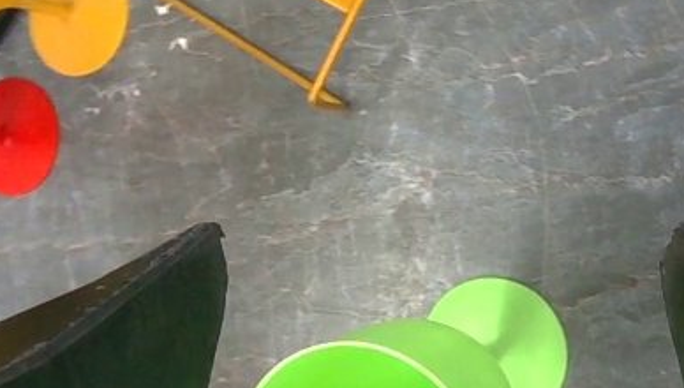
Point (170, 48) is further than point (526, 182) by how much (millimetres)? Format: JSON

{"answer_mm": 89}

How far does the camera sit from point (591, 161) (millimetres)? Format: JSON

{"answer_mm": 358}

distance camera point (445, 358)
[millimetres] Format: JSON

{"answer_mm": 235}

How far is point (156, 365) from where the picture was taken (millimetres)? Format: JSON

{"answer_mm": 119}

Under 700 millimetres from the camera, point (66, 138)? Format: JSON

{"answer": true}

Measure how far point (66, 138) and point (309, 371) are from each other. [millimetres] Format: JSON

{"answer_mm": 305}

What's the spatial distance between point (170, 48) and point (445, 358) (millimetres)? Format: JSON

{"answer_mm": 294}

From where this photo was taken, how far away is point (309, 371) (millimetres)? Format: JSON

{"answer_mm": 251}

